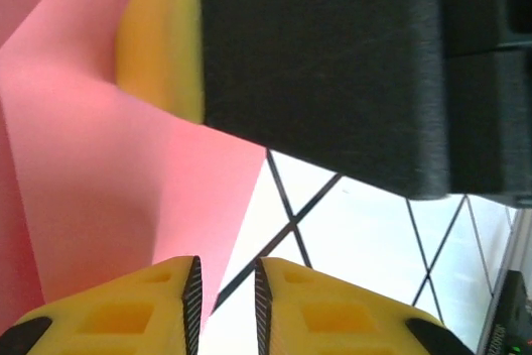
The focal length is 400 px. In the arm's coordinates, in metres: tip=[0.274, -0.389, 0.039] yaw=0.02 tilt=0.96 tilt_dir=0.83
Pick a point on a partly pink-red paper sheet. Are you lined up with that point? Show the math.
Partly pink-red paper sheet: pixel (102, 187)
Going straight down, the gripper lands at: (154, 261)
Gap right in the image ≈ -0.018 m
Gap up in the image ≈ 0.020 m
Image right, in the arm's axes = (cos(yaw), sin(yaw)) = (cos(0.02), sin(0.02)) = (1.000, 0.020)
Image up, in the arm's axes = (-sin(yaw), cos(yaw)) = (-0.020, 1.000)
Move = gap right * image right + gap up * image up = -0.018 * (1.000, 0.020) + 0.020 * (-0.020, 1.000) = (-0.018, 0.020) m
New position = tip + move = (0.274, -0.389) + (-0.018, 0.020) = (0.256, -0.369) m
Distance to move = sqrt((-0.018)^2 + 0.020^2) = 0.027 m
Lined up (within 0.02 m)? 0.027 >= 0.02, so no
